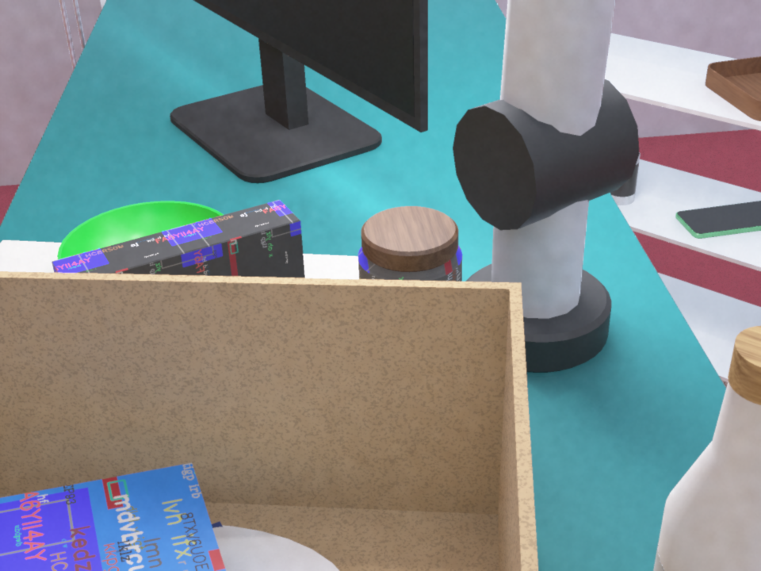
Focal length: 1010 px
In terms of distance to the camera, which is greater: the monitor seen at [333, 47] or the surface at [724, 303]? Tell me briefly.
the surface at [724, 303]
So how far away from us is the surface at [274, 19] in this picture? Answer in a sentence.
The depth is 102.6 centimeters.
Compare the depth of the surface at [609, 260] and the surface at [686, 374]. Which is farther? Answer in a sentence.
The surface at [609, 260] sits farther back.
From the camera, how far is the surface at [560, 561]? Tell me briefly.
Looks like 59.8 centimeters.
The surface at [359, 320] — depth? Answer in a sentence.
The surface at [359, 320] sits about 55.5 centimeters away.
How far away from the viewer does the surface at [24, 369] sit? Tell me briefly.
Roughly 59.4 centimeters.
